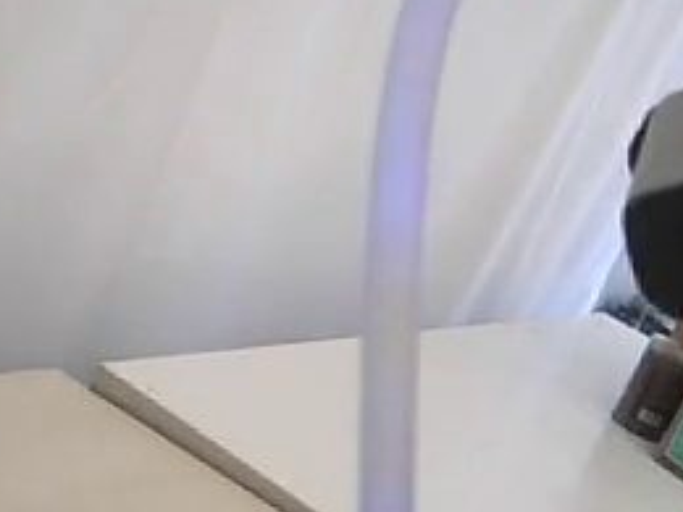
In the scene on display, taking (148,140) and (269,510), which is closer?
(269,510)

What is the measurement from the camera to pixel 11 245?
3.833 ft

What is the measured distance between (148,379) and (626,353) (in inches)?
57.96

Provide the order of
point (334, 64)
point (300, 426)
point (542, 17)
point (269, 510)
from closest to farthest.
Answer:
1. point (269, 510)
2. point (300, 426)
3. point (334, 64)
4. point (542, 17)

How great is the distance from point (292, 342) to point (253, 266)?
0.622 feet

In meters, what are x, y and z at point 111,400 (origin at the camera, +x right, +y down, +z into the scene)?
(-0.206, 0.130, 1.161)

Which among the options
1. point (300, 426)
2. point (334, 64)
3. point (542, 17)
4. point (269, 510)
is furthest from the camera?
point (542, 17)

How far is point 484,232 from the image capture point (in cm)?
204.0

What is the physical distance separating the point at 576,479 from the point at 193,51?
66.9 cm

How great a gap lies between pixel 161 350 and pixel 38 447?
44.3cm

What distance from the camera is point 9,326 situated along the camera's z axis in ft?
3.967

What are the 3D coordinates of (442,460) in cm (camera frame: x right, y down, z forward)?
(10.7, 21.6, 135.5)

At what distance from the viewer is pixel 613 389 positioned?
2103 millimetres

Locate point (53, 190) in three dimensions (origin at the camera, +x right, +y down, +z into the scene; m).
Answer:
(-0.260, -0.059, 1.181)

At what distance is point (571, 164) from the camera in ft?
7.351

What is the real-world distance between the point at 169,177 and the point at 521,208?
946 mm

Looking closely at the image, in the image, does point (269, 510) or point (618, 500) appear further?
point (618, 500)

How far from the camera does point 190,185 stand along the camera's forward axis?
1348 millimetres

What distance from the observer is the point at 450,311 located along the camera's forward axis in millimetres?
2063

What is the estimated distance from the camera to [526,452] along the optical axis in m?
1.529

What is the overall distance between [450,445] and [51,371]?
470 millimetres

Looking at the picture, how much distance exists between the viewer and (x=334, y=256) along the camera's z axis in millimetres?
1671

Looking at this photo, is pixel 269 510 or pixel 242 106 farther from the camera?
pixel 242 106
